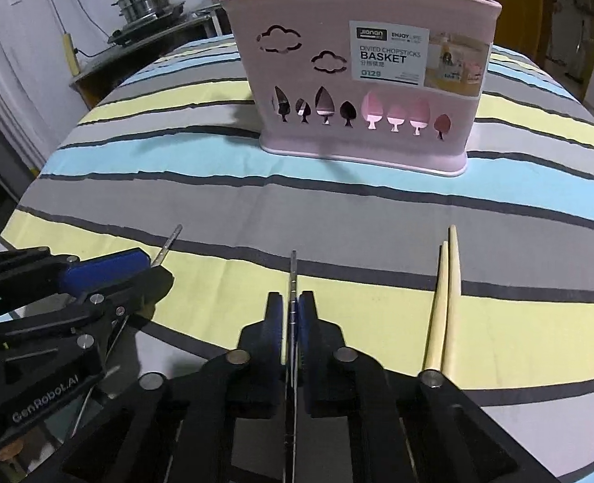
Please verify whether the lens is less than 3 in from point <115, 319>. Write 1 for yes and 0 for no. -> 0
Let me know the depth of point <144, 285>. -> 12.1 cm
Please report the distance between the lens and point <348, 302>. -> 12.0 cm
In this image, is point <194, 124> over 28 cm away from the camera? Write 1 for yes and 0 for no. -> 0
